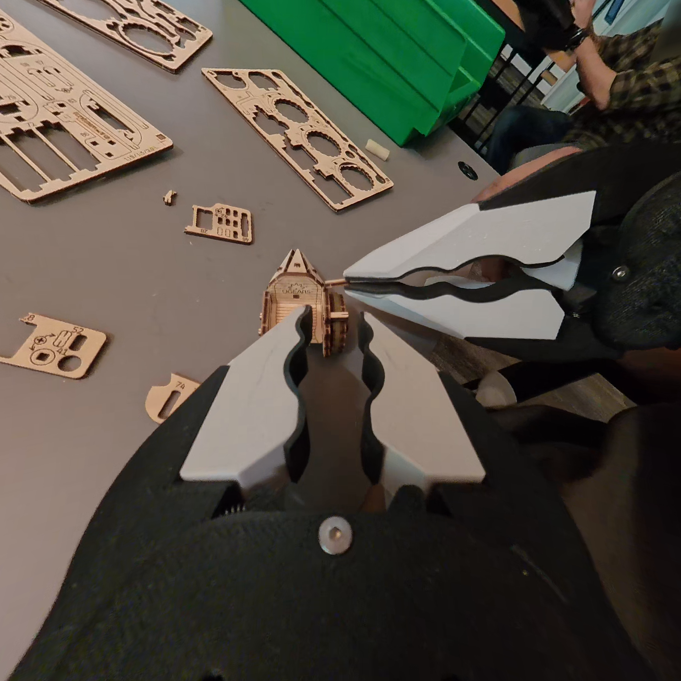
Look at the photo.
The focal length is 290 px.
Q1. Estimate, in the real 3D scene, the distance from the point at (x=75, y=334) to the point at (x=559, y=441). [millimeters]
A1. About 298 millimetres

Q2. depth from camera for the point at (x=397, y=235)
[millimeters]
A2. About 257 millimetres

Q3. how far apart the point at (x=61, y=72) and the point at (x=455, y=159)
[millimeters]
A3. About 395 millimetres

